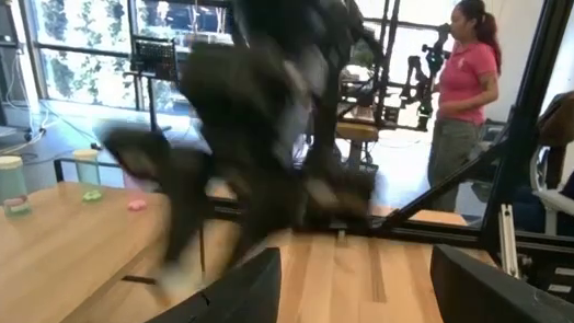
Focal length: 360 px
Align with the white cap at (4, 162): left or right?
left
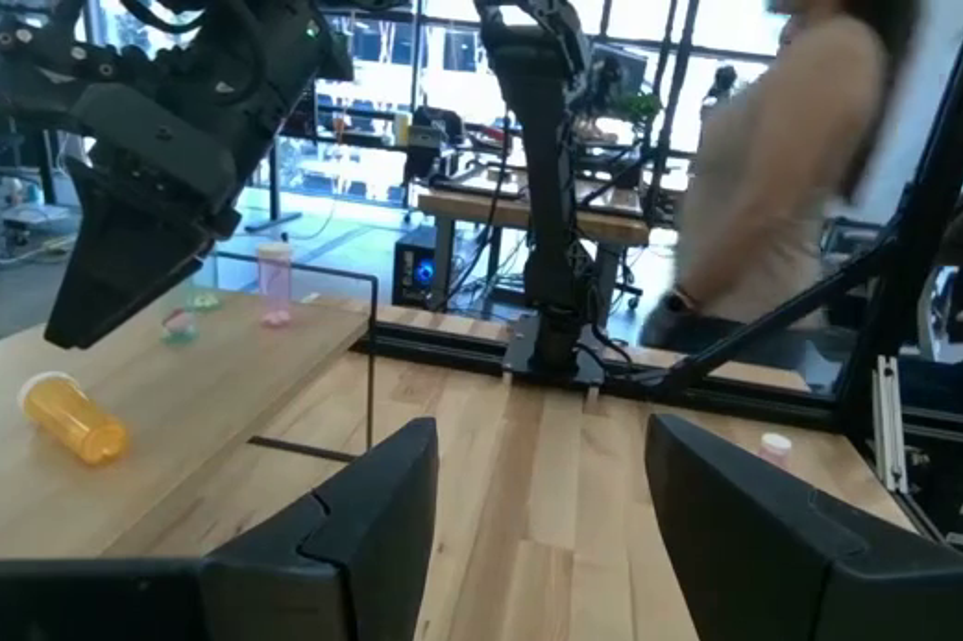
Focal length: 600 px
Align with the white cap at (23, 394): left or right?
left
